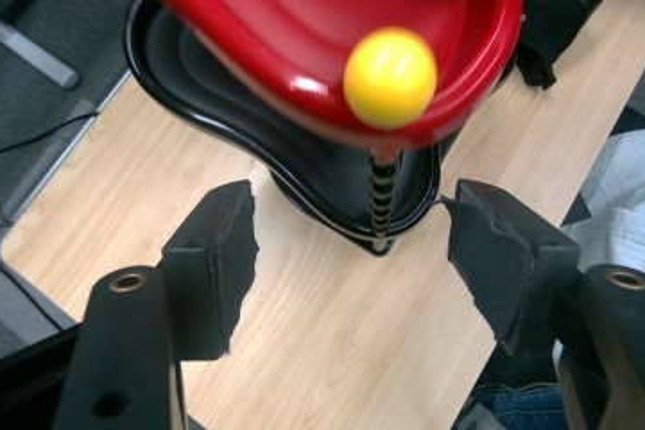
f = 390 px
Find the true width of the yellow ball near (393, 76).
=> That'd be about 30 mm.
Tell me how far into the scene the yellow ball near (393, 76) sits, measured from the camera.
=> Close to 122 mm.
